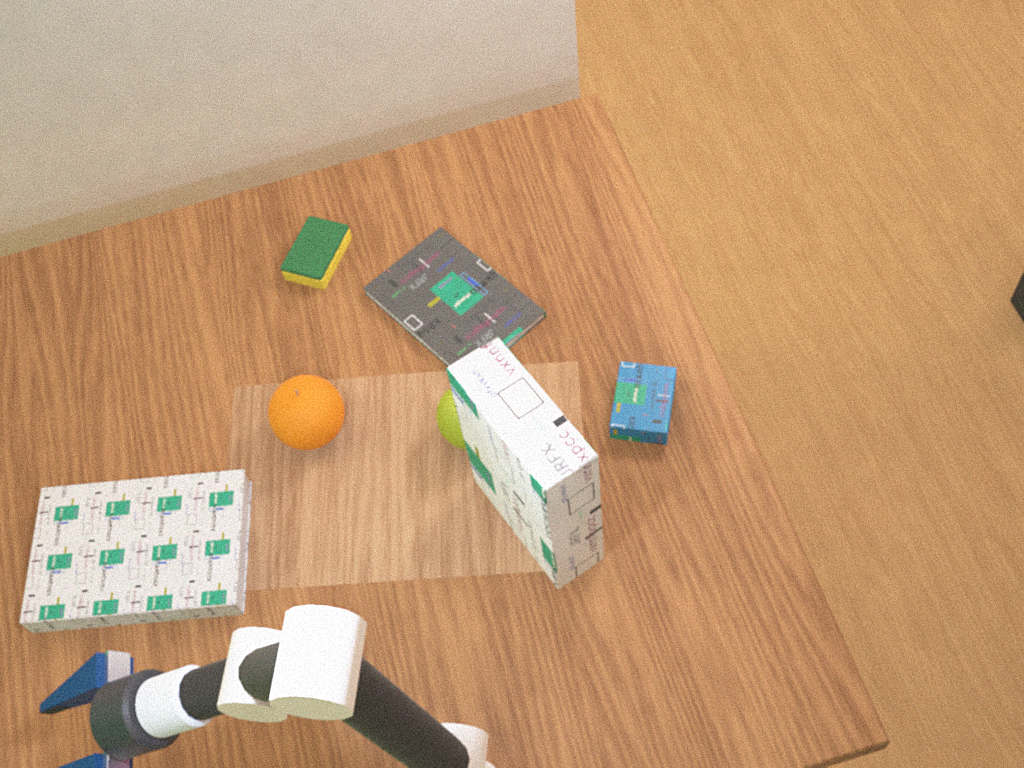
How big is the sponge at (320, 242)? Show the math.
True size ≈ 8.9 cm
Endpoints: (300, 282), (332, 221)
Apparent size = sqrt((332 - 300)^2 + (282 - 221)^2) = 69 px
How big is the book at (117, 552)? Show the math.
True size ≈ 23.3 cm
Endpoints: (30, 560), (248, 541)
Apparent size = sqrt((248 - 30)^2 + (560 - 541)^2) = 219 px
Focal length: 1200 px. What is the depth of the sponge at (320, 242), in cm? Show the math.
Distance from the camera = focal length * true size / apparent size = 1200 * 8.9 / 69 = 154.8 cm
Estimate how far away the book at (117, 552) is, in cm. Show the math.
Distance from the camera = focal length * true size / apparent size = 1200 * 23.3 / 219 = 127.7 cm
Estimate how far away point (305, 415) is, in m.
1.30
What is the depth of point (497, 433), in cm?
108.2
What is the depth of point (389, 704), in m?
0.85
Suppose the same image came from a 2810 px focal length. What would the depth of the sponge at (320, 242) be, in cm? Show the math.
Distance from the camera = focal length * true size / apparent size = 2810 * 8.9 / 69 = 362.4 cm
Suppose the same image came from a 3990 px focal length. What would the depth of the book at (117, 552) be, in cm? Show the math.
Distance from the camera = focal length * true size / apparent size = 3990 * 23.3 / 219 = 424.5 cm
